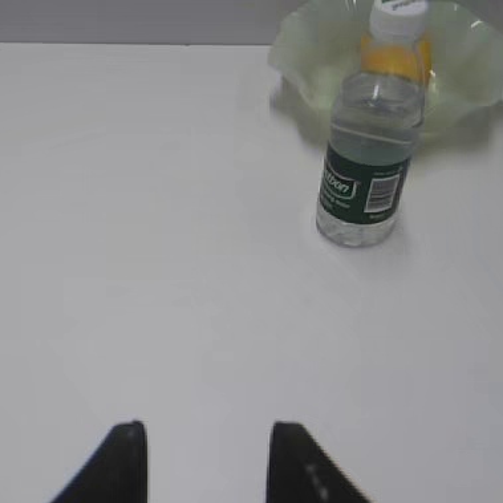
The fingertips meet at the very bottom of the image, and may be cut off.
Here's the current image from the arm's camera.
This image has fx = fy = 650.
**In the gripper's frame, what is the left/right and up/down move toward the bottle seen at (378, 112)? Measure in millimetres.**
You'd move 112 millimetres right and 36 millimetres up.

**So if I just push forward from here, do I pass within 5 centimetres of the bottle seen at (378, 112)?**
Nope.

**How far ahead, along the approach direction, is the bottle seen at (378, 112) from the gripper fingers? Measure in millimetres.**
I'd say 323 millimetres.

